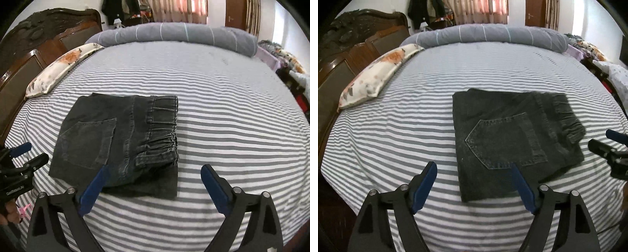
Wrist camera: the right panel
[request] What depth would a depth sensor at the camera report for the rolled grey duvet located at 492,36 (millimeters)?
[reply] 676 mm.
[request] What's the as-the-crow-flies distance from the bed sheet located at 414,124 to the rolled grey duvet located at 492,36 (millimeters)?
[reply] 846 mm.
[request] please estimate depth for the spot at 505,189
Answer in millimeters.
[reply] 161 mm.
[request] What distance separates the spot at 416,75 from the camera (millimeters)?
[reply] 410 mm.
